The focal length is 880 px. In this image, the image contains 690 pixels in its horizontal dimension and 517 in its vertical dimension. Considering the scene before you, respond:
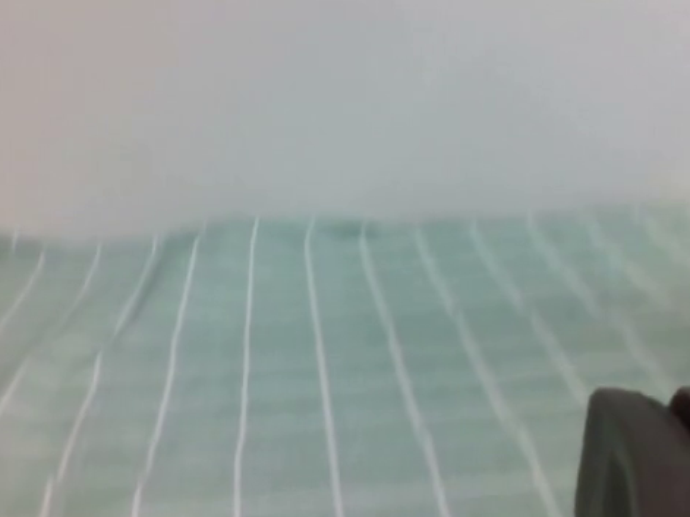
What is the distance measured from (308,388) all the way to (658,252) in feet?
1.044

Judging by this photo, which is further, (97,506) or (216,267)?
(216,267)

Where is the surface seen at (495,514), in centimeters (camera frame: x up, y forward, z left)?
(-11.5, 39.9, -6.7)

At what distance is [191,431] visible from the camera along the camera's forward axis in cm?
47.9

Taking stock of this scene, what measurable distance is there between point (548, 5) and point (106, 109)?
14.49 inches

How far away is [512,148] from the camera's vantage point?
771 mm

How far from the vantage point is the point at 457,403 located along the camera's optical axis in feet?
1.614

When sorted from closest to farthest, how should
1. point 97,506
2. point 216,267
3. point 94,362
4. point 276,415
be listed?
point 97,506 → point 276,415 → point 94,362 → point 216,267

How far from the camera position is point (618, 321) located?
1.891 ft

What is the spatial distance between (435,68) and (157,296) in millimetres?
295

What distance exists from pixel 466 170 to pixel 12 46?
1.274 feet

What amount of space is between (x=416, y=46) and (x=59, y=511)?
0.467 m

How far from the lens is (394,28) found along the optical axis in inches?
28.29

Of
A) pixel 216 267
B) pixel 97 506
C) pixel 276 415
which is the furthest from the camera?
pixel 216 267

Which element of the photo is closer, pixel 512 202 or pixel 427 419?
pixel 427 419

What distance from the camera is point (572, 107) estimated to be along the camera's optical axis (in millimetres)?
760

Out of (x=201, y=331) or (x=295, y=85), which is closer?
(x=201, y=331)

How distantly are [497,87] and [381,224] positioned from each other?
0.151 m

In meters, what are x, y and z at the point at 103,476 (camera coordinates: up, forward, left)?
(-0.111, 0.445, 0.123)

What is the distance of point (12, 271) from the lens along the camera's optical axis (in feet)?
2.376

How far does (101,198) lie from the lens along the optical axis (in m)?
0.755

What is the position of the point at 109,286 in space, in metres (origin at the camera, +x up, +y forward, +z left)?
(-0.021, 0.677, 0.182)

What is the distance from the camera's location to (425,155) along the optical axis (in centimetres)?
76.6
